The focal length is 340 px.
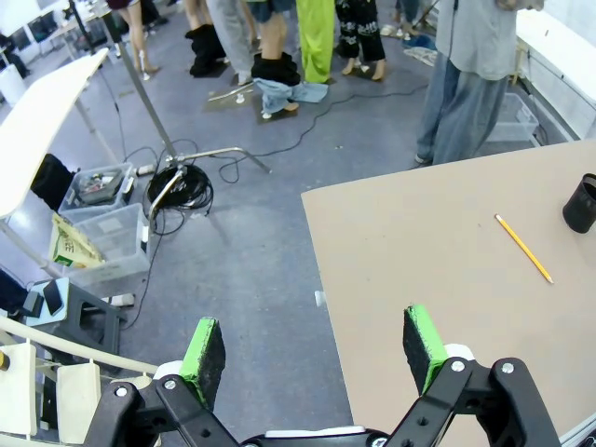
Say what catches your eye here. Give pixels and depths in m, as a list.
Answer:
- floor (243, 234): 1.733 m

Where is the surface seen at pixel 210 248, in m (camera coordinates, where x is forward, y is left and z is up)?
(1.712, 0.449, -0.107)

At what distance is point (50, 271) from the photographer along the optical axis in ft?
4.07

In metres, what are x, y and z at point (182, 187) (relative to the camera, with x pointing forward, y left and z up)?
(1.944, 0.695, 0.240)

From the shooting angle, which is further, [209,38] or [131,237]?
[209,38]

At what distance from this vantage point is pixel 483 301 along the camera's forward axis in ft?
1.62

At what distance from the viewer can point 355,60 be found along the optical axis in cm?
243.0

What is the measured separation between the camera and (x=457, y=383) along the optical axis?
0.08m

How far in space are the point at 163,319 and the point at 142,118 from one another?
1.85m

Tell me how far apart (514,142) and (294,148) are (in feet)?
4.85

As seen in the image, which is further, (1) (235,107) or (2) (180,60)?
(2) (180,60)

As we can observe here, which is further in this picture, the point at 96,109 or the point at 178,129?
the point at 96,109

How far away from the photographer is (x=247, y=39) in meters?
2.34

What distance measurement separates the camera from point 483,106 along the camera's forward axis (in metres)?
1.18

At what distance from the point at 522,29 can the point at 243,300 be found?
1824 millimetres

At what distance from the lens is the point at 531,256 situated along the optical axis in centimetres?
52.0

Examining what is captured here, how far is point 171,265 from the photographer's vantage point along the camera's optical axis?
1681 mm

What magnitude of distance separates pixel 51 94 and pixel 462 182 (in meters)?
1.83
